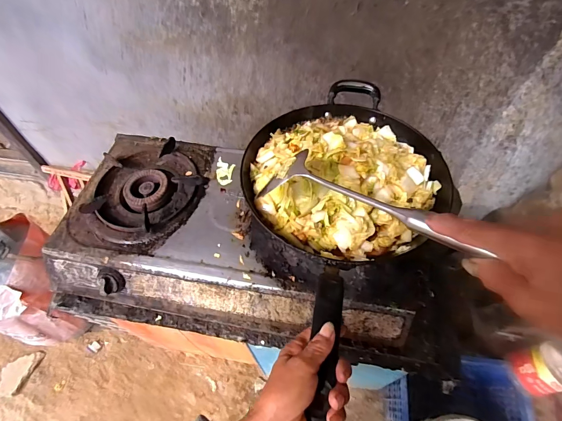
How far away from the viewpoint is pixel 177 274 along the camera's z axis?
23.93 inches

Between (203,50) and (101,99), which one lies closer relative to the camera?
(203,50)

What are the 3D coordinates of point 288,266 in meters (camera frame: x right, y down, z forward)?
(0.014, 0.104, 0.608)

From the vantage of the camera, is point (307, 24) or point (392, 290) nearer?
point (392, 290)

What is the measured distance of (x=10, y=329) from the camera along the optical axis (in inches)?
40.28

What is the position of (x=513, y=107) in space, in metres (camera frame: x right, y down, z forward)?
(0.598, -0.265, 0.839)

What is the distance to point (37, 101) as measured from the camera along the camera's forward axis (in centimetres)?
116.3

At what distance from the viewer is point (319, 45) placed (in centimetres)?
79.8

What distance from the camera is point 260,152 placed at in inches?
23.57

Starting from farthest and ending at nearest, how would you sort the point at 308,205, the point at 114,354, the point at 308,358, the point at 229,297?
the point at 114,354 > the point at 229,297 > the point at 308,205 > the point at 308,358

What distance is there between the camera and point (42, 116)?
1.239m

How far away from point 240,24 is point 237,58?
0.305 feet

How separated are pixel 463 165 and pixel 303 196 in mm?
742

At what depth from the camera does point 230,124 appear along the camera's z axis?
3.530 feet

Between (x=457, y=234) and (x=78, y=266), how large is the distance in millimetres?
664

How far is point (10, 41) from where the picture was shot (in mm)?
961

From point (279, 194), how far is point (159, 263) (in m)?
0.274

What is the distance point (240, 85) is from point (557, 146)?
910mm

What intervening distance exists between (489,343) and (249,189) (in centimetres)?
104.6

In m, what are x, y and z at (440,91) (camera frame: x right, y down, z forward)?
(0.414, -0.308, 0.844)

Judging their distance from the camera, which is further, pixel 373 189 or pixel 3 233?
pixel 3 233

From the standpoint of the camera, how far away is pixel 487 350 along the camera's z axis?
109.6 centimetres

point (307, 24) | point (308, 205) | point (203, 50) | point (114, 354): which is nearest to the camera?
point (308, 205)
